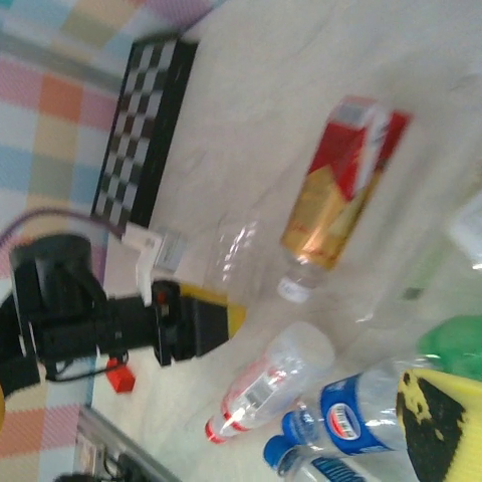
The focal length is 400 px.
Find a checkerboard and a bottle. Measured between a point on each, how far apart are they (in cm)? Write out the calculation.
Checkerboard: at (158, 72), depth ~ 65.6 cm
Bottle: at (300, 355), depth ~ 33.8 cm
Offset across the image ~ 40.9 cm
Depth offset = 65.6 - 33.8 = 31.8 cm
Distance = sqrt(offset across the image**2 + depth offset**2) = sqrt(40.9**2 + 31.8**2) = 51.8 cm
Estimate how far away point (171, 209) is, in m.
0.65
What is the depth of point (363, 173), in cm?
30.8
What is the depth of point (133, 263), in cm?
73.3
